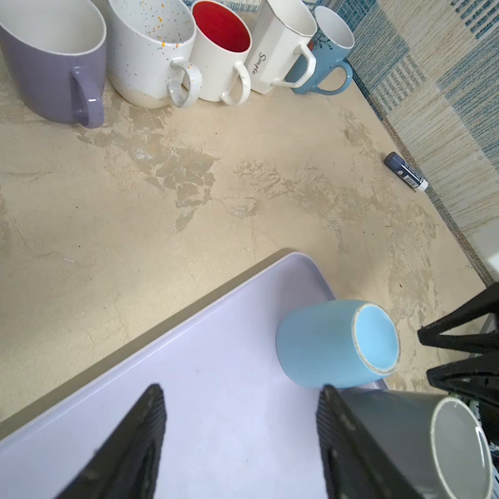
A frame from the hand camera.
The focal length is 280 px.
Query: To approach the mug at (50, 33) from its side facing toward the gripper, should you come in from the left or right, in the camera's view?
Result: Right.
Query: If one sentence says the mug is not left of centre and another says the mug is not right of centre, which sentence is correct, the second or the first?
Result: The second.
